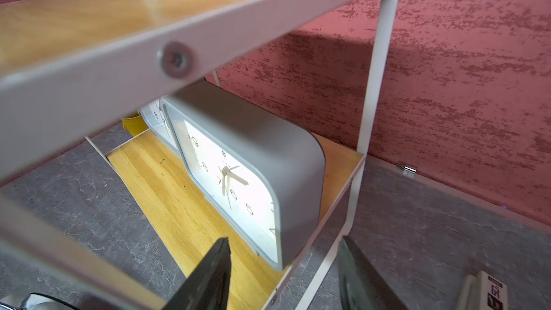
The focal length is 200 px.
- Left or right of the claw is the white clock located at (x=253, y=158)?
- Left
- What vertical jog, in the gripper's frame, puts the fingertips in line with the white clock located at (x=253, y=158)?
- Up by 2.8 centimeters
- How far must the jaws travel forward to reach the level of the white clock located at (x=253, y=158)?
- 2.9 centimeters
